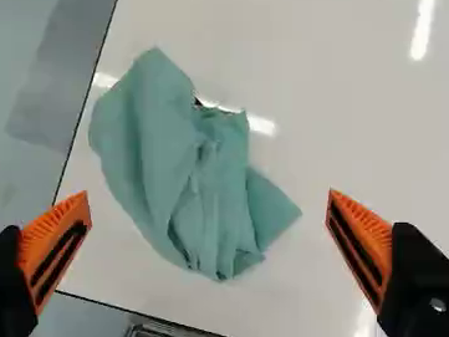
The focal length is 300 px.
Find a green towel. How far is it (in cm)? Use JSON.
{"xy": [172, 152], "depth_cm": 24.3}
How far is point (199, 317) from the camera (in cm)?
27.9
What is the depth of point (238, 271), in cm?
27.9
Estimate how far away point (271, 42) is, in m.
0.33
